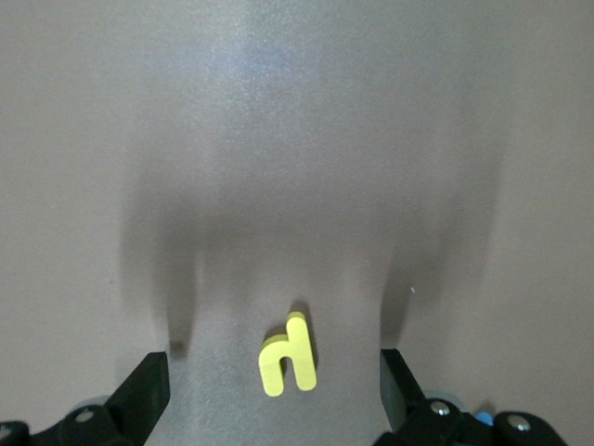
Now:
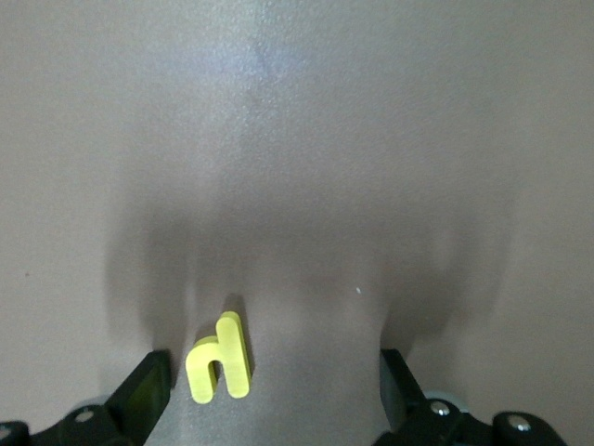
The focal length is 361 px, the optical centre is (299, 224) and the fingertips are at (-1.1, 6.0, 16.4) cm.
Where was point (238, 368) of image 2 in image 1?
[305, 364]
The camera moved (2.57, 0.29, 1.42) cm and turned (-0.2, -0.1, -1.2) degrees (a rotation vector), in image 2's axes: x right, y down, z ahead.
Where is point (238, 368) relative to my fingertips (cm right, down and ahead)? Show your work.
Match in image 1: (305, 364)
Lens distortion: small
Without the rotation = (305, 364) rotated by (0.2, 0.1, 1.2) degrees = (303, 363)
Disparity in x = 303 - 238 = 65 px
Pixels from centre = 303 - 299 = 4 px
Depth = (focal length · move right - pixels from centre · move ahead) / disparity = (361 · 2.57 - 4 · 1.42) / 65 = (927.77 - 5.68) / 65 = 922.09 / 65 = 14.2 cm
Right of the camera = (x - centre x) · depth / focal length = (238 - 299) · 14.2 / 361 = -2.4 cm
Down from the camera = (y - centre y) · depth / focal length = (368 - 224) · 14.2 / 361 = 5.7 cm
Offset = (right, down, depth) - fingertips = (-2.4, 5.7, 14.2) - (-1.1, 6.0, 16.4) = (-1.3, -0.3, -2.2) cm
If I closed now, would that point be between the fingertips? yes
